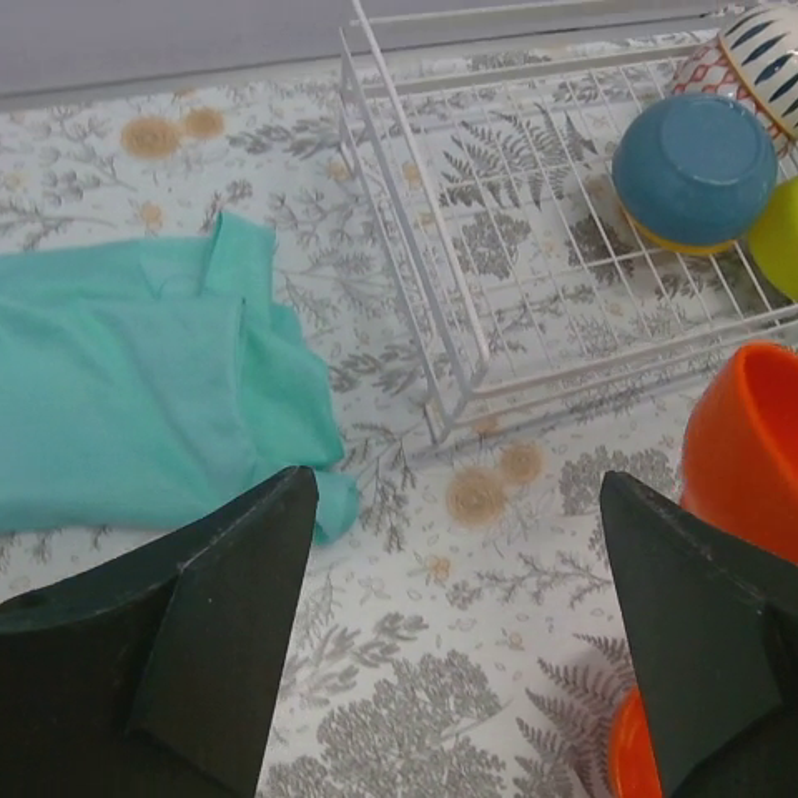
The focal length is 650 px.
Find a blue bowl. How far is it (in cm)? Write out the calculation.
Pixel: (695, 165)
Edges: (647, 237), (741, 105)
Size in pixels = √((741 - 647)² + (237 - 105)²) = 162 px
Physical size ≈ 10.7 cm
Distance = focal length · physical size / size in pixels = 650 · 10.7 / 162 = 42.9 cm
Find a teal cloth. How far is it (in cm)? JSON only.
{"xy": [133, 381], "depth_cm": 39.5}
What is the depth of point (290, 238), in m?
0.47
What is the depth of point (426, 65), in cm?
55.4
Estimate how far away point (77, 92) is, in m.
0.48
